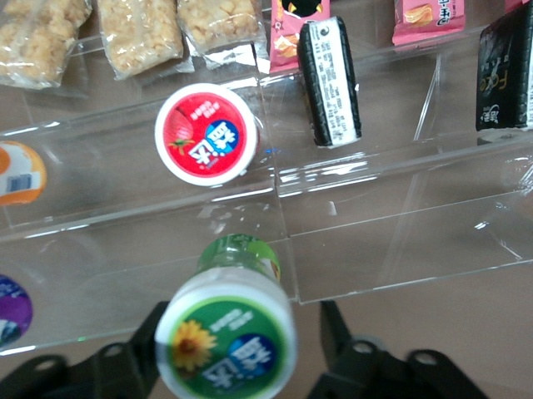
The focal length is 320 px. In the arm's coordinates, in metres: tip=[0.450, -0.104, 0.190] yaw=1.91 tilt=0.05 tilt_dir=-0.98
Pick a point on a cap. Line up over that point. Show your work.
Cap: at (241, 328)
Where the gripper would land: (250, 310)
Error right in the picture ≈ 0.001 m
Error up in the picture ≈ 0.008 m, after correcting for the viewing angle (in raw pixels, the point is below the landing spot)
Picture right, in the arm's axes = (cos(yaw), sin(yaw)) = (cos(1.91), sin(1.91)) = (-0.333, 0.943)
Picture up, in the arm's axes = (-sin(yaw), cos(yaw)) = (-0.943, -0.333)
Move = error right * picture right + error up * picture up = 0.001 * (-0.333, 0.943) + 0.008 * (-0.943, -0.333) = (-0.008, -0.002) m
Target = tip + move = (0.450, -0.104) + (-0.008, -0.002) = (0.442, -0.106) m
Length of the move = sqrt((-0.008)^2 + (-0.002)^2) = 0.008 m
Lined up already (within 0.02 m)? 0.008 < 0.02, so yes
